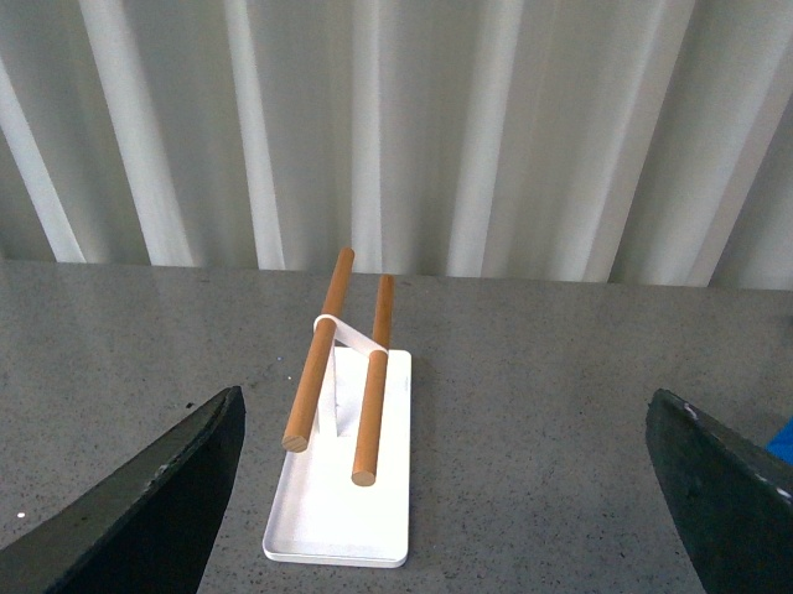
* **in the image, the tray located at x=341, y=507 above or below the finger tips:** below
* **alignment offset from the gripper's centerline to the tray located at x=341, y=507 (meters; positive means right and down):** [-0.052, 0.260]
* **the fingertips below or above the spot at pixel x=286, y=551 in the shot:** above
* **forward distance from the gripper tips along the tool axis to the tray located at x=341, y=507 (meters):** 0.175
